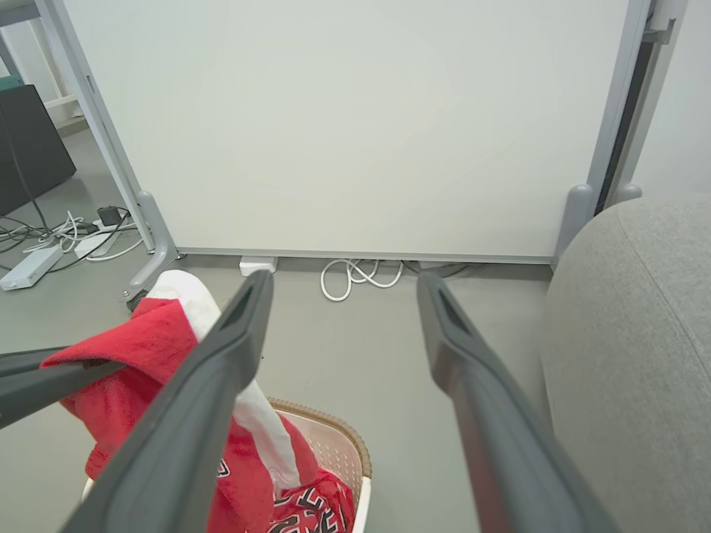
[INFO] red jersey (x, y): 309,511
